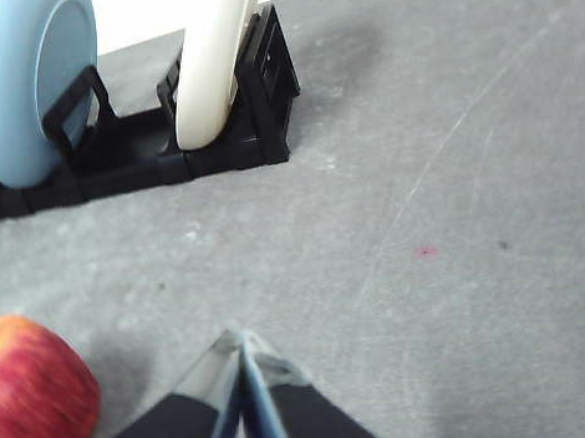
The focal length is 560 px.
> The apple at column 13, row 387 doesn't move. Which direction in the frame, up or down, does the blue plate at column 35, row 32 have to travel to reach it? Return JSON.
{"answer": "down"}
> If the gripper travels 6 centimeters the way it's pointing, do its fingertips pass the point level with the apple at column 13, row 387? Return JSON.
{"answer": false}
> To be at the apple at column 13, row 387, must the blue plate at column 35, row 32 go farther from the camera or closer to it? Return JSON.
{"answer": "closer"}
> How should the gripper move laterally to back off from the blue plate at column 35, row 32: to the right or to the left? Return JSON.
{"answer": "right"}
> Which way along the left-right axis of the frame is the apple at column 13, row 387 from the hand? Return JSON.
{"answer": "left"}
